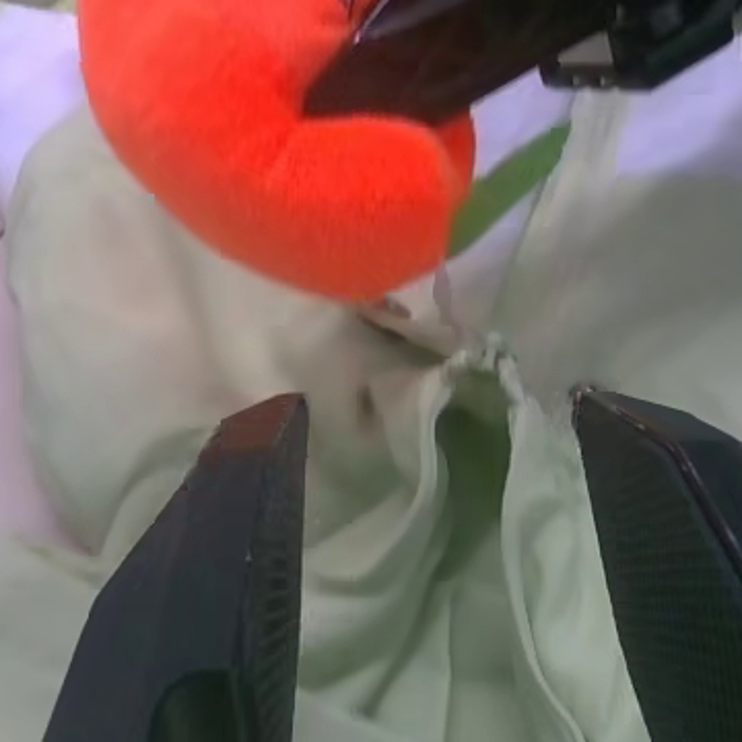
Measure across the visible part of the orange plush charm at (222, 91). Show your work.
Actual size ~ 7.9 cm
Edge pixels: (81, 46), (470, 171)
Size in pixels = sqrt((470 - 81)**2 + (171 - 46)**2) = 409 px
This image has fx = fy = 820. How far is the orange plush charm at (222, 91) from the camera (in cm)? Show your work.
Depth = focal length * actual size / size in pixels = 820 * 7.9 / 409 = 15.8 cm
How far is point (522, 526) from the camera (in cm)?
16.7
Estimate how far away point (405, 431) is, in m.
0.18
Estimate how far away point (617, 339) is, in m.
0.20
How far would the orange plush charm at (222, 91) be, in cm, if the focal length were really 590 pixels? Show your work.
Depth = focal length * actual size / size in pixels = 590 * 7.9 / 409 = 11.4 cm
